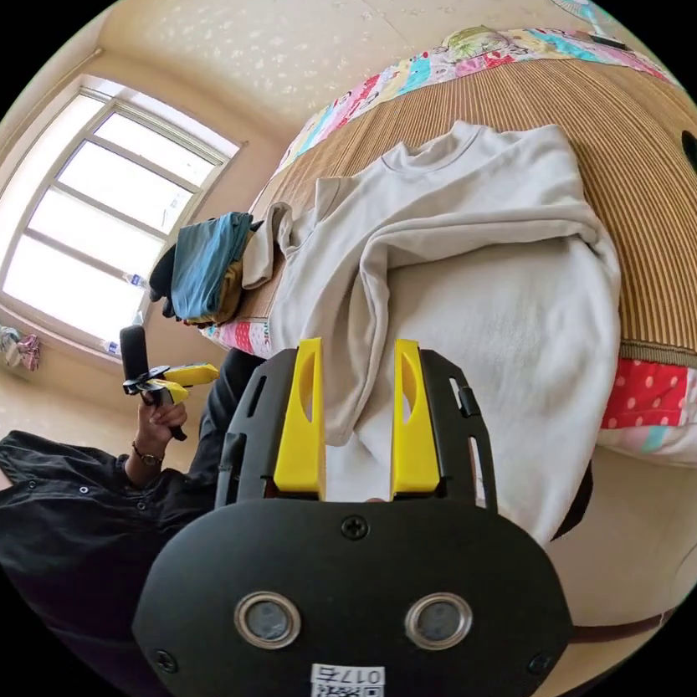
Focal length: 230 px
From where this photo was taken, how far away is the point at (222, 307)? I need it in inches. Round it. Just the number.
22
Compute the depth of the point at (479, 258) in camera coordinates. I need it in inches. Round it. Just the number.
7
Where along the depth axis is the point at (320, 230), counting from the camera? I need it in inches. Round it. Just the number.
15
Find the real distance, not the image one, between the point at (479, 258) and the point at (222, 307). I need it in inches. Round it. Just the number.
23
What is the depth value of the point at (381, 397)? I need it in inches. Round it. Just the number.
9
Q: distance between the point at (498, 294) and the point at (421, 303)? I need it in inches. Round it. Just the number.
3
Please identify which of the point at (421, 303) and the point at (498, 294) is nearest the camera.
point at (498, 294)
